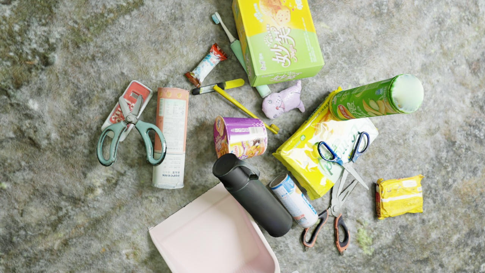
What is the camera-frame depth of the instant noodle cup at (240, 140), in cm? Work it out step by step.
Opposite edges: (213, 137), (267, 137)
True size parallel to the image plane ≈ 12.2 cm
Size in the image = 267 - 213 = 54 px
Focal length ≈ 350 px
Distance = focal length * true size / size in the image = 350 * 12.2 / 54 = 79.1 cm
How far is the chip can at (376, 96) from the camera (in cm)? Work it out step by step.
Opposite edges: (329, 102), (424, 92)
True size parallel to the image plane ≈ 19.2 cm
Size in the image = sqrt((424 - 329)^2 + (102 - 92)^2) = 96 px
Distance = focal length * true size / size in the image = 350 * 19.2 / 96 = 70.0 cm
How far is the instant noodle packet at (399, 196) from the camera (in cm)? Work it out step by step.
Opposite edges: (375, 197), (422, 197)
True size parallel to the image plane ≈ 12.3 cm
Size in the image = 422 - 375 = 47 px
Distance = focal length * true size / size in the image = 350 * 12.3 / 47 = 91.6 cm
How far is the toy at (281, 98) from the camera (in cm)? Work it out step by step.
Opposite edges: (262, 105), (300, 96)
True size parallel to the image plane ≈ 9.3 cm
Size in the image = sqrt((300 - 262)^2 + (105 - 96)^2) = 39 px
Distance = focal length * true size / size in the image = 350 * 9.3 / 39 = 83.5 cm
